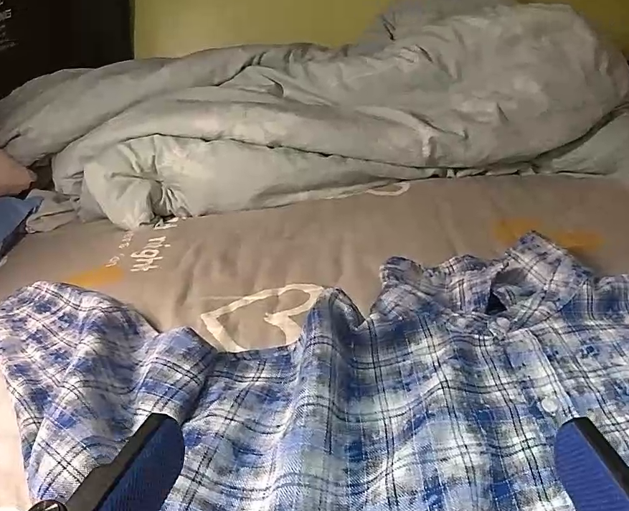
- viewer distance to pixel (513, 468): 19.7 cm
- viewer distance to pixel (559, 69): 61.2 cm
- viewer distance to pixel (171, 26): 93.3 cm
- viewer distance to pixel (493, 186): 64.6 cm
